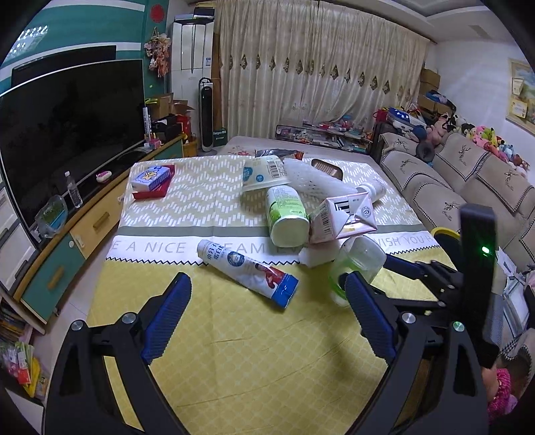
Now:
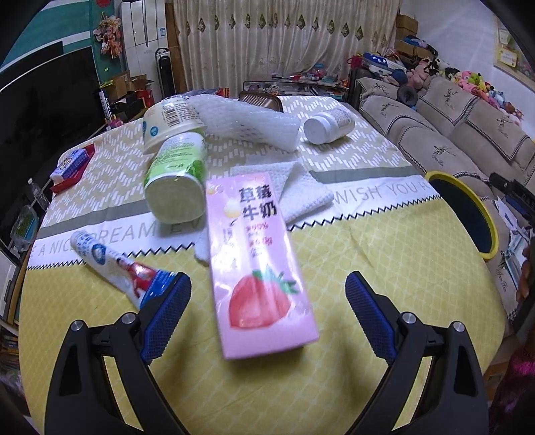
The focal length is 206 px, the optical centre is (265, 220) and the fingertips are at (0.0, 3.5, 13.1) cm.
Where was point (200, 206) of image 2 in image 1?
[304, 238]
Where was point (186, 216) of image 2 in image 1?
[294, 244]
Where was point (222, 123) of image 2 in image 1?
[300, 181]
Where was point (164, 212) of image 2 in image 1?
[282, 239]
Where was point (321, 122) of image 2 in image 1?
[366, 191]
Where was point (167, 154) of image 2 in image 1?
[283, 201]
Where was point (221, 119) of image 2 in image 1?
[300, 178]
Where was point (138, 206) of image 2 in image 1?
[243, 230]
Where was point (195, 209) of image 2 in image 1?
[300, 240]
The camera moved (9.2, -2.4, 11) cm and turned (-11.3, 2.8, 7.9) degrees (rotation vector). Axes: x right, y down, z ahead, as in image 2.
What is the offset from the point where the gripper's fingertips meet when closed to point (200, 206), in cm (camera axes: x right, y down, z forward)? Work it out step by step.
Match in image 1: (304, 238)
Lens distortion: small
With the camera's turn undone = (304, 238) rotated by (11.3, -2.8, -7.9) degrees = (293, 193)
Disparity in x = 293 - 200 = 93 px
Pixels from centre = 293 - 265 = 28 px
Depth = (focal length * move right - pixels from centre * move ahead) / disparity = (206 * 9.2 - 28 * 11) / 93 = (1895.2 - 308) / 93 = 1587.2 / 93 = 17.1 cm
Right of the camera ≈ -5.6 cm
Down from the camera ≈ -1.2 cm
Offset = (right, down, depth) - fingertips = (-5.6, -1.2, 17.1) - (0.0, 3.5, 13.1) = (-5.6, -4.7, 4.0) cm
Between the fingers? no
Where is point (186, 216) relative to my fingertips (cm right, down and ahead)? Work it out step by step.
Match in image 1: (294, 244)
Lens distortion: small
With the camera's turn undone = (294, 244) rotated by (11.3, -2.8, -7.9) degrees = (284, 200)
Disparity in x = 284 - 186 = 98 px
Pixels from centre = 284 - 265 = 19 px
Depth = (focal length * move right - pixels from centre * move ahead) / disparity = (206 * 9.2 - 19 * 11) / 98 = (1895.2 - 209) / 98 = 1686.2 / 98 = 17.2 cm
Right of the camera ≈ -6.9 cm
Down from the camera ≈ -0.3 cm
Offset = (right, down, depth) - fingertips = (-6.9, -0.3, 17.2) - (0.0, 3.5, 13.1) = (-6.9, -3.8, 4.1) cm
Between the fingers? no
